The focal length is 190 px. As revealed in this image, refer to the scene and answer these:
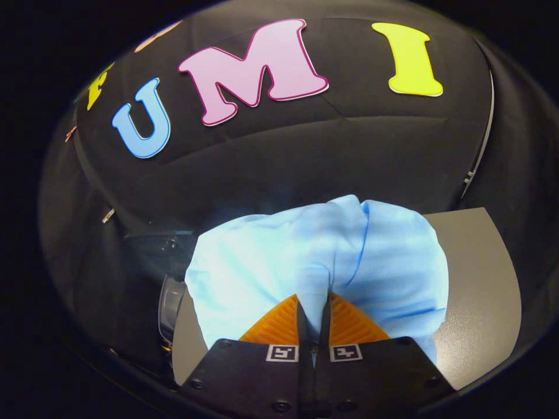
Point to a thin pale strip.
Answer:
(492, 105)

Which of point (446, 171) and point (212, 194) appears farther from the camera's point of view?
point (212, 194)

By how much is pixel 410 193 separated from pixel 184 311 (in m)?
0.799

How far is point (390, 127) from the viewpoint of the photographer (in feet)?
1.280

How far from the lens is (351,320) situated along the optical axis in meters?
0.089

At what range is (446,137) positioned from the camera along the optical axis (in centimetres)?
34.7

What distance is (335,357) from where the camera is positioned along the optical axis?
5.4 cm

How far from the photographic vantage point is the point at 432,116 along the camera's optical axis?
0.320 m

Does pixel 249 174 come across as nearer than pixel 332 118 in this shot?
No

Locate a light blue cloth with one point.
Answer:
[318,261]

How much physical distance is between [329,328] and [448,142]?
24.17 inches

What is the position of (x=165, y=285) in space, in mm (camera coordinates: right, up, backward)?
(-367, -252, -463)

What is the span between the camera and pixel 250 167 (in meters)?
0.565

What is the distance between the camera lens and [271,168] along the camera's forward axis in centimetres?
55.9

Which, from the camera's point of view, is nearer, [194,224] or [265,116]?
[265,116]

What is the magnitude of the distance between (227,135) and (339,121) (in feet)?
0.992

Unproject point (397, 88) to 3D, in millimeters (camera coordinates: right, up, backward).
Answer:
(256, 343, -300)

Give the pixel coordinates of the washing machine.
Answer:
(478,291)

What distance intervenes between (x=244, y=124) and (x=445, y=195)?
0.737 meters

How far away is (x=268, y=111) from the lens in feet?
1.387
